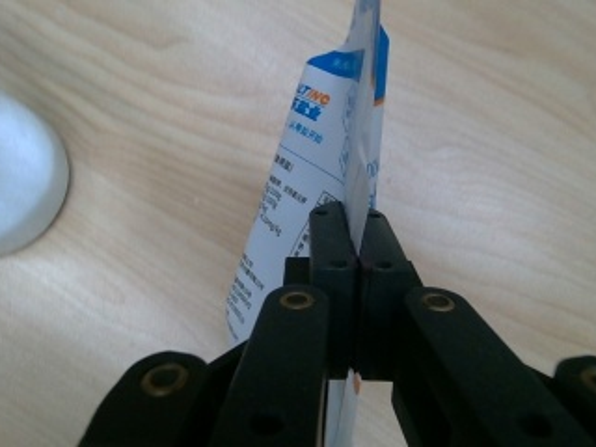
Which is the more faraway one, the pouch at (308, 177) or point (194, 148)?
Point (194, 148).
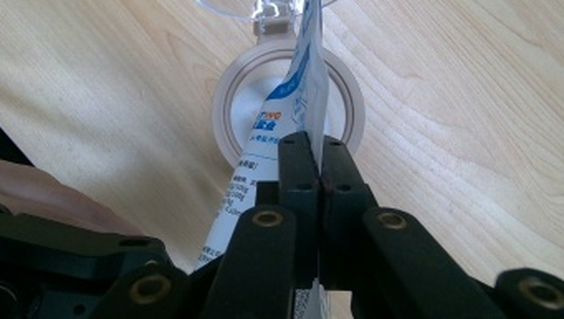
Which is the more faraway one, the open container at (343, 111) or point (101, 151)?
Point (101, 151).
